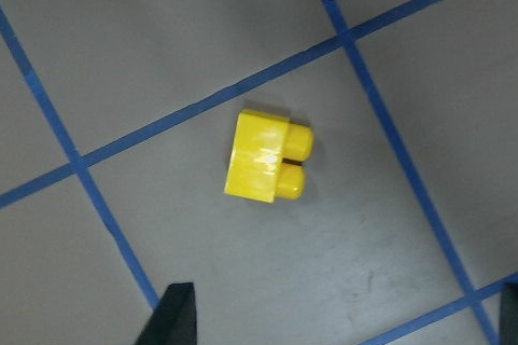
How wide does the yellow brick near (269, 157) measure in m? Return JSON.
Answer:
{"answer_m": 0.063}
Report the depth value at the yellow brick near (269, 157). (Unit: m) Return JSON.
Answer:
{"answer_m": 0.397}
